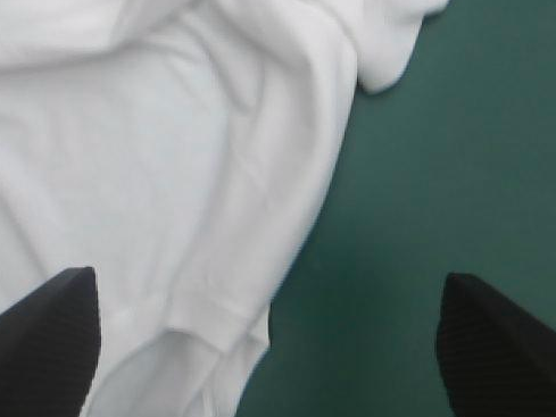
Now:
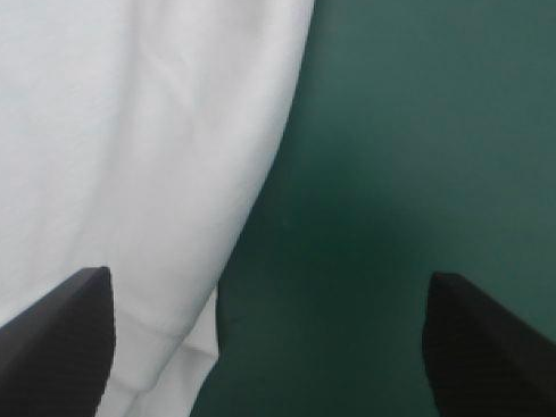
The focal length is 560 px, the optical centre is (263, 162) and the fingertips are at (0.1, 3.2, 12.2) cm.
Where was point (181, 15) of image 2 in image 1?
[261, 137]
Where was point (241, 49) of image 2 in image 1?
[299, 158]
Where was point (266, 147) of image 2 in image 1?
[312, 213]
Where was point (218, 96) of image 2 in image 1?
[283, 184]
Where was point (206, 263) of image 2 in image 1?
[271, 279]
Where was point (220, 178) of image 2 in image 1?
[282, 232]
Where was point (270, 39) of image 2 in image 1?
[317, 154]
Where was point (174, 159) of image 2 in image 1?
[251, 220]
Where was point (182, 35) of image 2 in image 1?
[261, 148]
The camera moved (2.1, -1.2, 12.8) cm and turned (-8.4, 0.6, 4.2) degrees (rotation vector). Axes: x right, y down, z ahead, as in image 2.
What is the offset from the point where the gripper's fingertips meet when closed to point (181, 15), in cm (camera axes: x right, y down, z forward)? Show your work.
Same point in image 1: (261, 137)
Lens distortion: small
Corrected for the turn = (261, 137) rotated by (8.4, -0.6, -4.2) degrees = (250, 54)
Shift in x = 250 - 181 = 69 px
Pixels from centre = 250 - 263 = -13 px
Depth = (focal length · move right - pixels from centre · move ahead) / shift = (560 · 2.1 - (-13) · 12.8) / 69 = (1176 - (-166.4)) / 69 = 1342.4 / 69 = 19.5 cm
Right of the camera = (x - centre x) · depth / focal length = (181 - 263) · 19.5 / 560 = -2.9 cm
Down from the camera = (y - centre y) · depth / focal length = (15 - 162) · 19.5 / 560 = -5.1 cm
Offset = (right, down, depth) - fingertips = (-2.9, -5.1, 19.5) - (0.1, 3.2, 12.2) = (-3.0, -8.3, 7.3) cm
Between the fingers? no
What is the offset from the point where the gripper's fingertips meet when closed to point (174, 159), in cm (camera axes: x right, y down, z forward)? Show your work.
Same point in image 1: (251, 220)
Lens distortion: small
Corrected for the turn = (251, 220) rotated by (8.4, -0.6, -4.2) degrees = (246, 139)
Shift in x = 246 - 174 = 72 px
Pixels from centre = 246 - 263 = -17 px
Depth = (focal length · move right - pixels from centre · move ahead) / shift = (560 · 2.1 - (-17) · 12.8) / 72 = (1176 - (-217.6)) / 72 = 1393.6 / 72 = 19.4 cm
Right of the camera = (x - centre x) · depth / focal length = (174 - 263) · 19.4 / 560 = -3.1 cm
Down from the camera = (y - centre y) · depth / focal length = (159 - 162) · 19.4 / 560 = -0.1 cm
Offset = (right, down, depth) - fingertips = (-3.1, -0.1, 19.4) - (0.1, 3.2, 12.2) = (-3.2, -3.3, 7.2) cm
Between the fingers? no
